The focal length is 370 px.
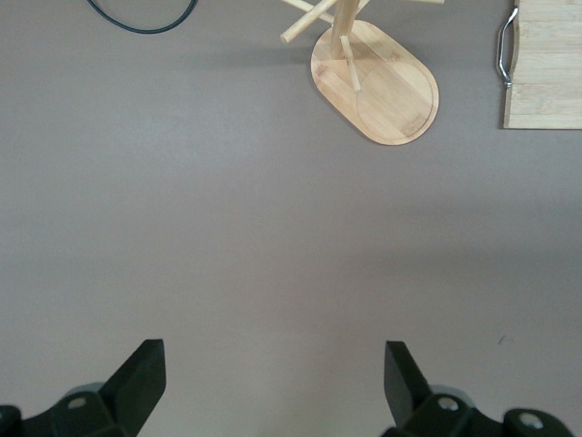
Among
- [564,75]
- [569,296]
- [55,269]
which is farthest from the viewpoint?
[55,269]

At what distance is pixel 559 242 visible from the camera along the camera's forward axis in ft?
1.99

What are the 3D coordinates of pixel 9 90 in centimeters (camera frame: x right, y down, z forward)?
(-46.6, -21.2, 62.4)

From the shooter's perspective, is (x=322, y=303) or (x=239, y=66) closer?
(x=239, y=66)

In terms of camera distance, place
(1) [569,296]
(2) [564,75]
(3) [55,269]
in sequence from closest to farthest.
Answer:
(2) [564,75] < (1) [569,296] < (3) [55,269]

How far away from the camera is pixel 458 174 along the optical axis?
1.969 ft

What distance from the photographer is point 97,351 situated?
0.69 metres

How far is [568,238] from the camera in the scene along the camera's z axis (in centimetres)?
60.4

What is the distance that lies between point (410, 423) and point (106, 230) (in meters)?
0.66

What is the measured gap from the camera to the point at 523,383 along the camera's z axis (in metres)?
0.65

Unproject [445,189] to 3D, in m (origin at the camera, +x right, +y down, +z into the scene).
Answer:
(0.253, -0.047, 0.605)

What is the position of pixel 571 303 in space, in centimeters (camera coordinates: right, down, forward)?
(47.8, 14.4, 62.0)

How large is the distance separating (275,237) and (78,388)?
0.47m

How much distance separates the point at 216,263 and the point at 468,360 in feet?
1.55

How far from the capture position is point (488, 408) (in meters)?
0.66

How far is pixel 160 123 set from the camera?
2.027ft

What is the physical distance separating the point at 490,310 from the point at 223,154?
0.53 m

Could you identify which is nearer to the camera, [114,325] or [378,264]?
[378,264]

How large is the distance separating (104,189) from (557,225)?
0.76m

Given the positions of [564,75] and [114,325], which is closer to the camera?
[564,75]

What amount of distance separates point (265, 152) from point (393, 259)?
10.94 inches

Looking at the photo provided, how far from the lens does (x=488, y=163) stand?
595mm

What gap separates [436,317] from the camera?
2.091 ft
